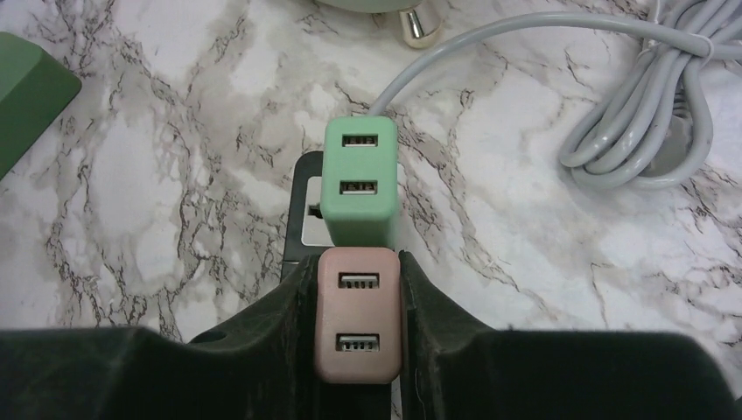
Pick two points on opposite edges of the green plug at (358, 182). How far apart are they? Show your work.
Physical size ≈ 2.3 cm
Opposite edges: (322, 182), (396, 182)
Size in the image = 396 - 322 = 74 px
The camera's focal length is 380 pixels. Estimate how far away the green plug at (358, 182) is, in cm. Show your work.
Distance from the camera = focal length × physical size / size in the image = 380 × 2.3 / 74 = 11.8 cm
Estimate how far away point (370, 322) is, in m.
0.11
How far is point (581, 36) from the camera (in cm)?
24.2
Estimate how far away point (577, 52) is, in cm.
23.7
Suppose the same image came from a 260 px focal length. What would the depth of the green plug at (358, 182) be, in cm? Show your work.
Distance from the camera = focal length × physical size / size in the image = 260 × 2.3 / 74 = 8.1 cm
